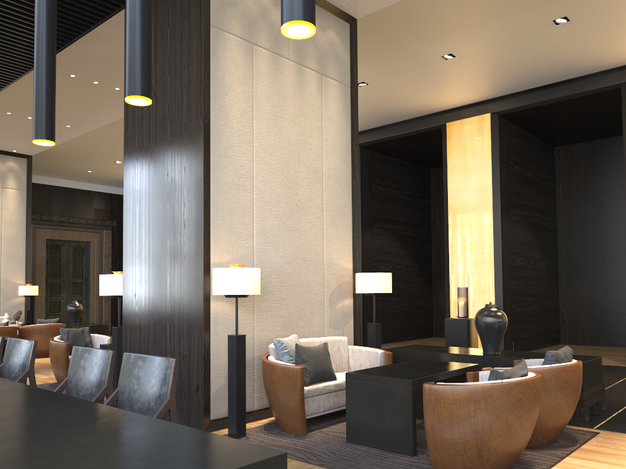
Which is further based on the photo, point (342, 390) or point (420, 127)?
point (420, 127)

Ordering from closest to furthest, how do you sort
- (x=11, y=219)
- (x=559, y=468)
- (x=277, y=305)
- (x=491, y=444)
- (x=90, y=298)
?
(x=491, y=444) → (x=559, y=468) → (x=277, y=305) → (x=11, y=219) → (x=90, y=298)

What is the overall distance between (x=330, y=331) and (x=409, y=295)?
7.20m

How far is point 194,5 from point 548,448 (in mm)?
4461

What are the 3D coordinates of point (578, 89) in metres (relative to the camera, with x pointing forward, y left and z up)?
(8.63, -4.11, 2.24)

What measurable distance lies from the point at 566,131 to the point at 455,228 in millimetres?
2999

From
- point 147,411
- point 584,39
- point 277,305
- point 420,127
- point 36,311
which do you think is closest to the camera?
point 147,411

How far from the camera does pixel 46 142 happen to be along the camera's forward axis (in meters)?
1.64

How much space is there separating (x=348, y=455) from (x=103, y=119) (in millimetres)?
8066

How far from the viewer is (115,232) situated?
16.8 meters

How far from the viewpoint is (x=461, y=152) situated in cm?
987

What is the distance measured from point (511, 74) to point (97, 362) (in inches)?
297

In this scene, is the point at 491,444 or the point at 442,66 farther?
the point at 442,66

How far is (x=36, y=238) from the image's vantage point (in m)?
15.0

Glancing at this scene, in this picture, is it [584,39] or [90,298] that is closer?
[584,39]

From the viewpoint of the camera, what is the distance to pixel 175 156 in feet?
15.7

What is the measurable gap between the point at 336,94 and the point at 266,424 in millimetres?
3458

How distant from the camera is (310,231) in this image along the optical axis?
5.48 m

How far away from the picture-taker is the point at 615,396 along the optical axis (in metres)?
5.66

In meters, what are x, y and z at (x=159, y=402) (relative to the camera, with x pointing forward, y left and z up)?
(2.52, 0.71, -0.78)

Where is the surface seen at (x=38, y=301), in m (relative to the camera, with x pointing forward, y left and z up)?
(14.88, 7.46, -1.83)

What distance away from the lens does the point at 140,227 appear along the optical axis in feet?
16.8

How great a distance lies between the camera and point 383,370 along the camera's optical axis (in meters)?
4.14
